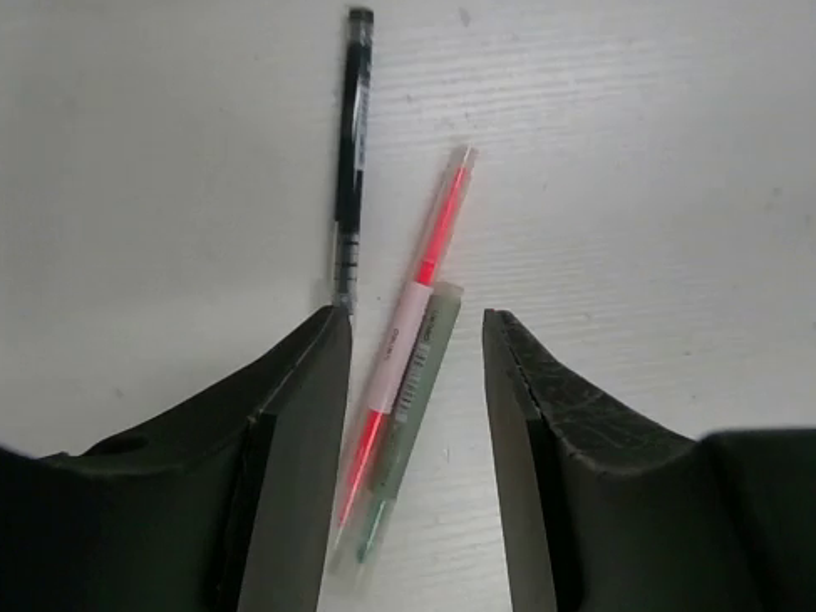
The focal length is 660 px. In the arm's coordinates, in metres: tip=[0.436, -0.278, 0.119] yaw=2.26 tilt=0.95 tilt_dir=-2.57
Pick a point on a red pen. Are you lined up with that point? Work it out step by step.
Red pen: at (406, 324)
Going straight down, the gripper lands at: (380, 307)
Error right in the picture ≈ 0.009 m
Error up in the picture ≈ -0.006 m
Picture right, in the arm's axes = (cos(yaw), sin(yaw)) = (cos(2.26), sin(2.26)) = (-0.636, 0.772)
Picture up, in the arm's axes = (-sin(yaw), cos(yaw)) = (-0.772, -0.636)
Move = error right × picture right + error up × picture up = 0.009 × (-0.636, 0.772) + (-0.006) × (-0.772, -0.636) = (-0.001, 0.011) m
Goal = tip + move = (0.436, -0.278) + (-0.001, 0.011) = (0.435, -0.267) m
Distance to move = √((-0.001)² + 0.011²) = 0.011 m
Lined up (within 0.02 m)? 0.011 < 0.02, so yes
